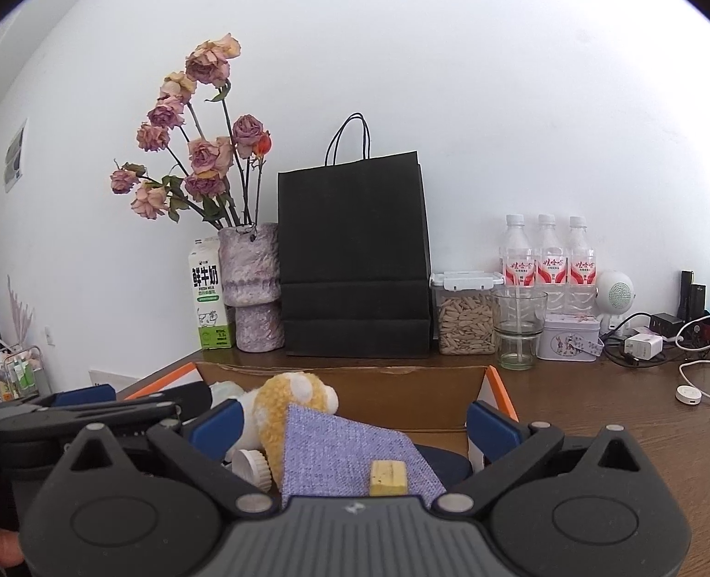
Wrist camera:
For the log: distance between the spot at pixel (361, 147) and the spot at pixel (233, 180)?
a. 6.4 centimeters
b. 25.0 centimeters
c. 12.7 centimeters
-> b
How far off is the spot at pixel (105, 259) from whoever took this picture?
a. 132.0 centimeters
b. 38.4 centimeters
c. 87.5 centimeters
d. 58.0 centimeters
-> c
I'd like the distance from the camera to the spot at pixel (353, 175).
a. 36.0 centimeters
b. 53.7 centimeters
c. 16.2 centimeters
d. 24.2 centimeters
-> b
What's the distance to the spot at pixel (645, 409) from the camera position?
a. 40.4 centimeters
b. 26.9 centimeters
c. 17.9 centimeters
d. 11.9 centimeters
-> b
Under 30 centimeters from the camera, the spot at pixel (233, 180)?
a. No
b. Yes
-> a
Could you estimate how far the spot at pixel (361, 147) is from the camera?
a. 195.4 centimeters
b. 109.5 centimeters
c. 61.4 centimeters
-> c
